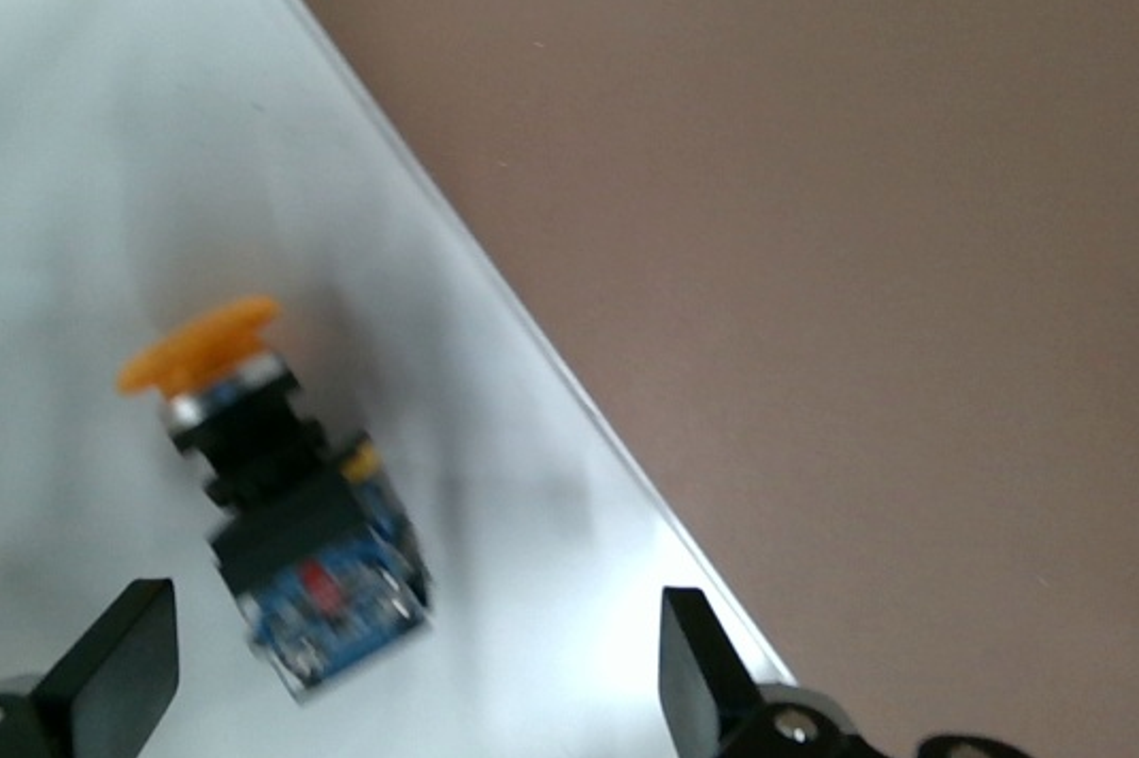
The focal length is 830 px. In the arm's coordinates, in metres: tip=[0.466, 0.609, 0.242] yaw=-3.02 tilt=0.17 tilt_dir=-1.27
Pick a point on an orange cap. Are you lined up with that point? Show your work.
Orange cap: pixel (222, 339)
Spot straight below the gripper: (433, 581)
Gap right in the image ≈ -0.046 m
Gap up in the image ≈ 0.054 m
Image right, in the arm's axes = (cos(yaw), sin(yaw)) = (cos(-3.02), sin(-3.02)) = (-0.993, -0.121)
Image up, in the arm's axes = (-sin(yaw), cos(yaw)) = (0.121, -0.993)
Move = gap right × image right + gap up × image up = -0.046 × (-0.993, -0.121) + 0.054 × (0.121, -0.993) = (0.052, -0.048) m
Goal = tip + move = (0.466, 0.609) + (0.052, -0.048) = (0.518, 0.561) m
Distance to move = √(0.052² + (-0.048)²) = 0.071 m
Lined up (within 0.02 m)? 0.071 ≥ 0.02, so no
